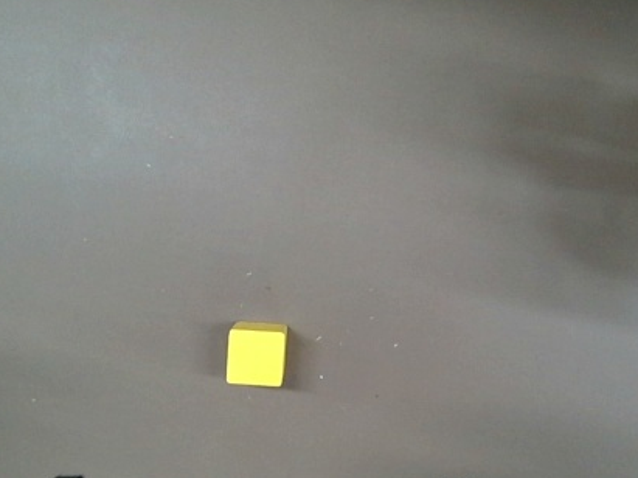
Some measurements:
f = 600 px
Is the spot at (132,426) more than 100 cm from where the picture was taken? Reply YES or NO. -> NO.
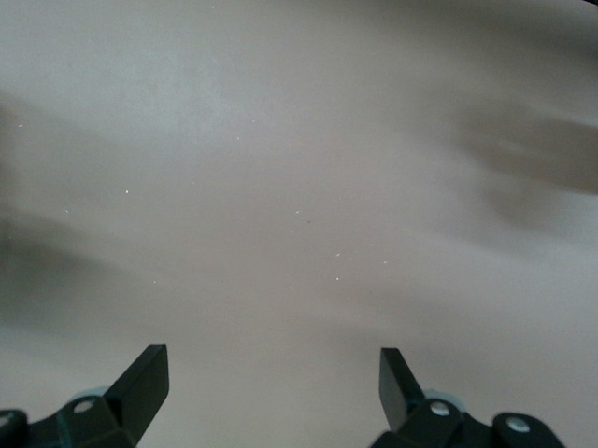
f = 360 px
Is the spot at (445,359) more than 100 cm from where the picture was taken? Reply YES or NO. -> NO.
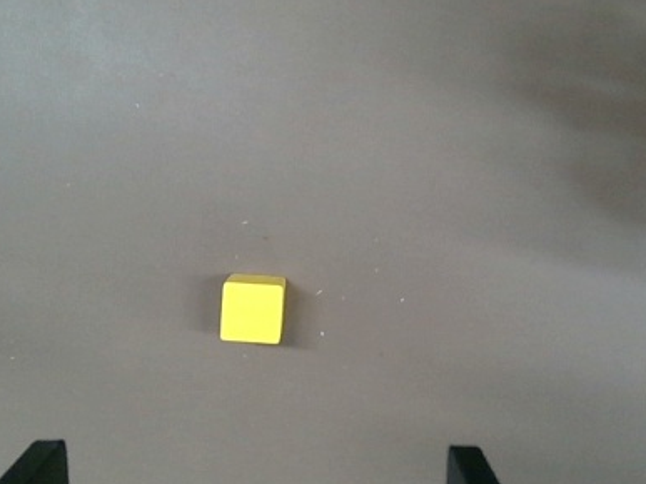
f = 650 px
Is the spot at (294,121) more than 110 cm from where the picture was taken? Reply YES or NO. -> NO.
